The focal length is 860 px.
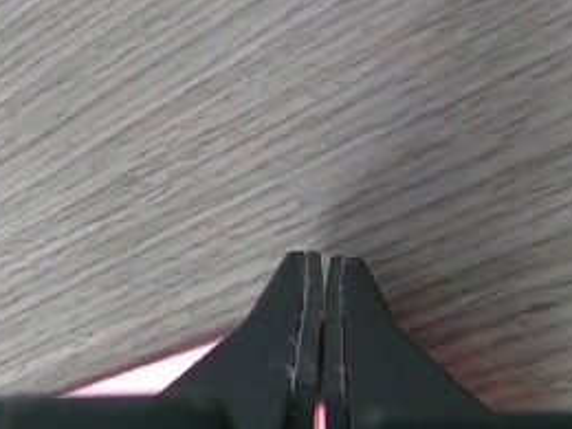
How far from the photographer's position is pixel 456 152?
14.4 cm

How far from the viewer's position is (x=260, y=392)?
86mm

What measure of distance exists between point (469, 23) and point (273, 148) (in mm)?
43

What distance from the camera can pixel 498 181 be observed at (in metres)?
0.142

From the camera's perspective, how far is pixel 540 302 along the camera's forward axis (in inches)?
5.65

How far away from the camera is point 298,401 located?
0.085 metres

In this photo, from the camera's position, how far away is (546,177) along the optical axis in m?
0.138

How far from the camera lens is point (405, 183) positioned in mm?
149

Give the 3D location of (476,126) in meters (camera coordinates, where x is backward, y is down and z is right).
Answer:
(-0.141, -0.015, 0.032)

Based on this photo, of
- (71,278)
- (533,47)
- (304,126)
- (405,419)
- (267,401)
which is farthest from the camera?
(71,278)

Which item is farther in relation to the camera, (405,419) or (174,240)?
(174,240)

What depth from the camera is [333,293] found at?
4.83 inches

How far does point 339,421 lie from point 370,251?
77 millimetres

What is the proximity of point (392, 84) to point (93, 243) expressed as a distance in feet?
0.243

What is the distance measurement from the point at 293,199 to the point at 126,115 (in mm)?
39

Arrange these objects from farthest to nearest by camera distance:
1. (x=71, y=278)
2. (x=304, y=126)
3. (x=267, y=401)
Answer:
(x=71, y=278), (x=304, y=126), (x=267, y=401)

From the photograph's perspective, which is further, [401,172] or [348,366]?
[401,172]

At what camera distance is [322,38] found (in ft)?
0.490

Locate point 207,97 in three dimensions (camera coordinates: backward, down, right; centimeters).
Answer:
(-16.2, -2.2, -1.4)

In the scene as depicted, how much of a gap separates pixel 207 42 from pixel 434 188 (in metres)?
0.050

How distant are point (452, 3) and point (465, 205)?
3.4 centimetres

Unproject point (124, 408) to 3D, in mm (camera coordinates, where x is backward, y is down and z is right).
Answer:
(-36, 8, -7)

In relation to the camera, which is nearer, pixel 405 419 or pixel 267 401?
pixel 405 419
